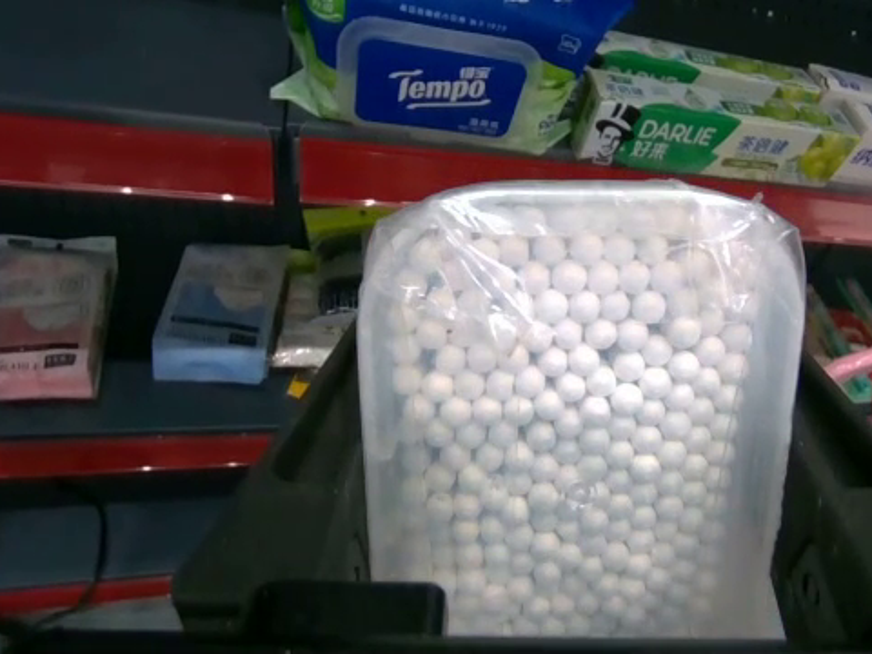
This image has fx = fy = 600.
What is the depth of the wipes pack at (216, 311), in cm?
66.7
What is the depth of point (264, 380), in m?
0.720
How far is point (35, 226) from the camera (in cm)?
74.0
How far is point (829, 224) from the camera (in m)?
0.508
